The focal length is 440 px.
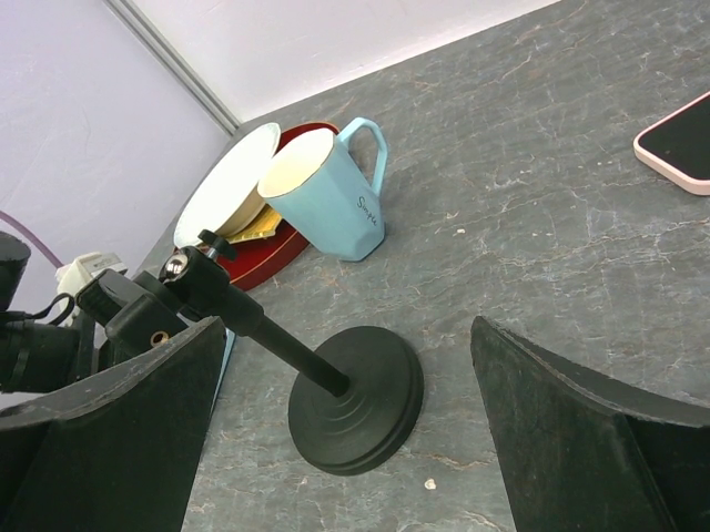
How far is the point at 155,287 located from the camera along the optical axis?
0.680 feet

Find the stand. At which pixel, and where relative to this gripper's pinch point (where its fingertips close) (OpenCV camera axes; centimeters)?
(355, 399), offset (0.4, 7.3, 15.6)

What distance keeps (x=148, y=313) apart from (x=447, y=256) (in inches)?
9.79

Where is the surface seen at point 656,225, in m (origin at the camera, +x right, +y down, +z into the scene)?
(0.198, -0.027, 0.280)

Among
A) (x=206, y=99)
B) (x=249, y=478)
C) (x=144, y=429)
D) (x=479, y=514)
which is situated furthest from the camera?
(x=206, y=99)

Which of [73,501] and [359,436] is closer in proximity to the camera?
[73,501]

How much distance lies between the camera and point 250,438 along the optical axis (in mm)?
366

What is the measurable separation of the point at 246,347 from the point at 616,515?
0.403 m

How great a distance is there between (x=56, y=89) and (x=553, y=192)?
801 mm

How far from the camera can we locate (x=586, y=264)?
291 millimetres

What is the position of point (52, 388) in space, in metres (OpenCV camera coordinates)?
(-0.240, 0.097, 0.343)

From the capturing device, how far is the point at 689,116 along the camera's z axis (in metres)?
0.300

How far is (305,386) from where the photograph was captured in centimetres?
34.0

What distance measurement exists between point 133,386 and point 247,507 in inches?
11.23

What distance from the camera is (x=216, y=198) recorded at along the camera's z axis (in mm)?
615

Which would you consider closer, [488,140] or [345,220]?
[345,220]

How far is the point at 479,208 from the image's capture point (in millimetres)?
378

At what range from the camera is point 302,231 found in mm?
390
